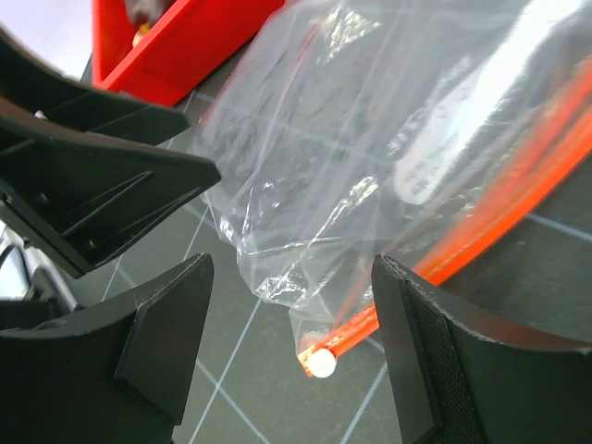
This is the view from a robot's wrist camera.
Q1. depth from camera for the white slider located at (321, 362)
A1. Looks like 7.8 inches.

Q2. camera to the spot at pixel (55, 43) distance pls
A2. Depth: 23.4 inches.

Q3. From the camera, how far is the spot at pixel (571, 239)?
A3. That's 7.1 inches.

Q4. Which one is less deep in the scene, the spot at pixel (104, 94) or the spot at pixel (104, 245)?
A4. It's the spot at pixel (104, 245).

